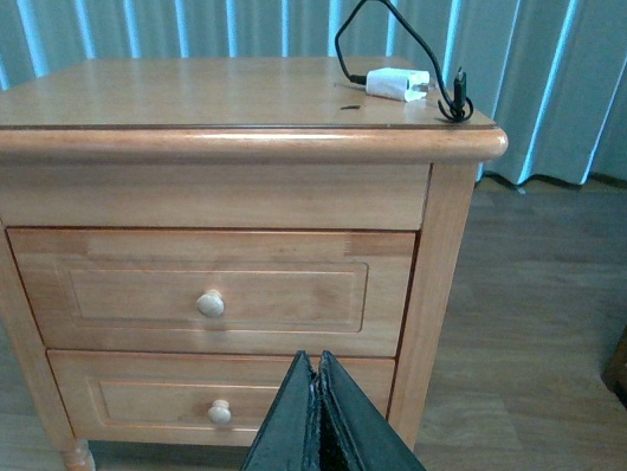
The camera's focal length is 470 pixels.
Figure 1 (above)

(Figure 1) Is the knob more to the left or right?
Left
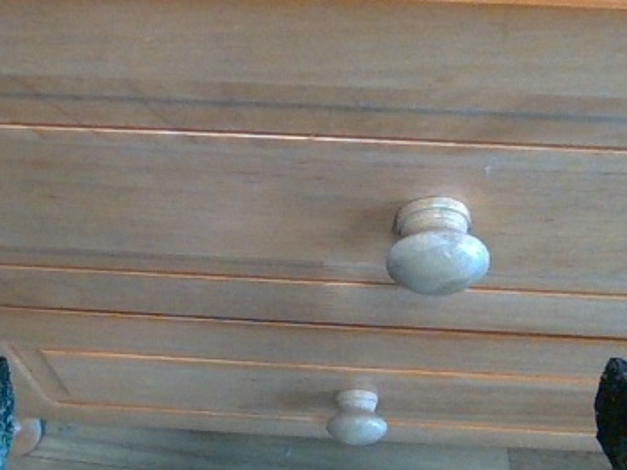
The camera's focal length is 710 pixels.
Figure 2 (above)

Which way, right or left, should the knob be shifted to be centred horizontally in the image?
Left
